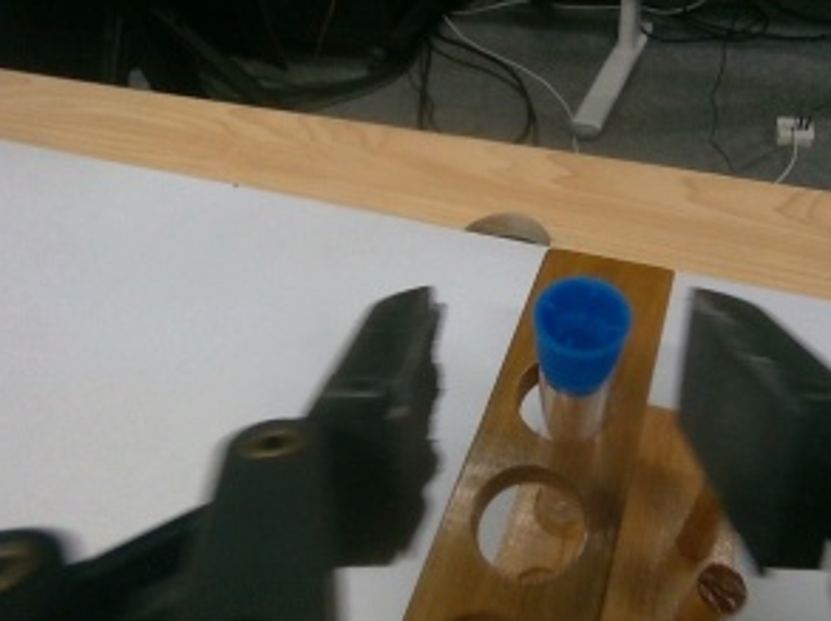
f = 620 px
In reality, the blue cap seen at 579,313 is 0.6 in wide.
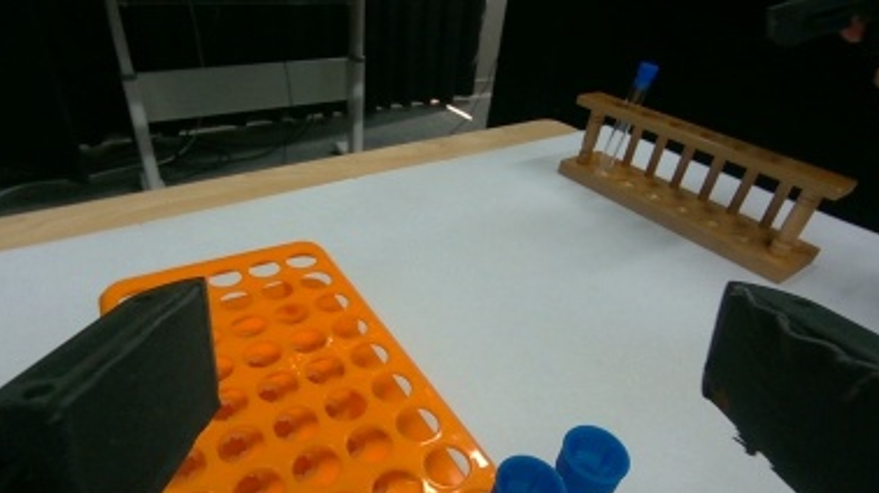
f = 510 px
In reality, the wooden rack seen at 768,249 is 3.5 in wide.
